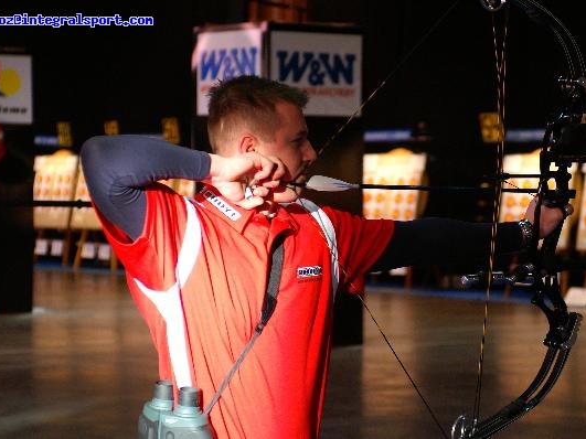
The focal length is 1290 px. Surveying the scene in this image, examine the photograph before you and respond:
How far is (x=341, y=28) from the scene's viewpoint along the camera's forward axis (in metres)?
7.19

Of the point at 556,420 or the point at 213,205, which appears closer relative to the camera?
the point at 213,205

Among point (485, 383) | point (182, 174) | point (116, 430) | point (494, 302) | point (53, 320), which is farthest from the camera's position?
point (494, 302)

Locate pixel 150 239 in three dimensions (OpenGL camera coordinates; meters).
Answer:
(-0.20, -0.03, -1.86)

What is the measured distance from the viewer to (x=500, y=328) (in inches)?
342

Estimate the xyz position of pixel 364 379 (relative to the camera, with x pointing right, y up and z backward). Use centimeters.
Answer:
(35, -78, -625)

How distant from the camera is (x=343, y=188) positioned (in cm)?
189

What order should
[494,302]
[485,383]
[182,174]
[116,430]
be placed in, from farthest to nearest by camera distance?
[494,302] → [485,383] → [116,430] → [182,174]

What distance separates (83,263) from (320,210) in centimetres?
1419

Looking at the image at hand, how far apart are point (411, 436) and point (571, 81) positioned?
3.05 m

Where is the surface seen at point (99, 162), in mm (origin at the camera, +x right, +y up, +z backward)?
(-263, 78, -1761)

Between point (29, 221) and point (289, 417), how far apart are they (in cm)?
770

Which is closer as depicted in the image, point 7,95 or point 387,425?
point 387,425

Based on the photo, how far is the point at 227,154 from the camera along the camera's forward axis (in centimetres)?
196

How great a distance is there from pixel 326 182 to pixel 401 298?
9.47 meters

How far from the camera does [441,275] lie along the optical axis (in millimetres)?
12654

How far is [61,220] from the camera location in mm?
15435

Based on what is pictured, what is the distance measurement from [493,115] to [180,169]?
32.4 feet

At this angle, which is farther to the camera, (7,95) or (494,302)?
(494,302)

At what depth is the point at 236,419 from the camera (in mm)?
1867

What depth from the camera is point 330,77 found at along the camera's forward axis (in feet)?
23.7

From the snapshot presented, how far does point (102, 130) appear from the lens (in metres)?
15.1

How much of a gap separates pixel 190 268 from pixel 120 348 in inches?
227
